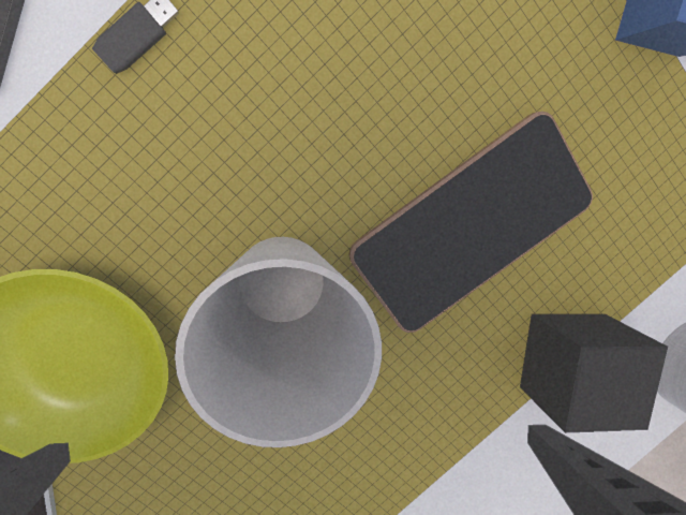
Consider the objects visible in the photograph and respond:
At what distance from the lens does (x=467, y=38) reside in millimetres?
262

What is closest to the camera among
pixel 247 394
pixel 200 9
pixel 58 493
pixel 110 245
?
pixel 247 394

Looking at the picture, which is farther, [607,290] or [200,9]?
[607,290]

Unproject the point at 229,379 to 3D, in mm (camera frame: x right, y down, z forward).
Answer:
(-53, 57, 210)

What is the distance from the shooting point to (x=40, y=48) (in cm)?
23.5

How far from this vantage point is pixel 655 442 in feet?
1.163

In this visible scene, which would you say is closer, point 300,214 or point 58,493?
point 300,214

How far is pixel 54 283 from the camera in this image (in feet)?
0.820

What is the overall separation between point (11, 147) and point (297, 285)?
17.5 cm

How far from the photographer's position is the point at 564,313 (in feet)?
1.026

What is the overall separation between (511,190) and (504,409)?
16.1 cm

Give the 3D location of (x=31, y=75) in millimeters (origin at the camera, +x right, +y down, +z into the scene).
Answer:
(-166, -97, 238)

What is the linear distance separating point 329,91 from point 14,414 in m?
0.267

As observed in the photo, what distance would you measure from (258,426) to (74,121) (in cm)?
19.2

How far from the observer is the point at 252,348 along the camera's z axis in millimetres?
246

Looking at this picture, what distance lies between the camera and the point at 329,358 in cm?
22.9

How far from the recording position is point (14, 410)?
0.872 feet
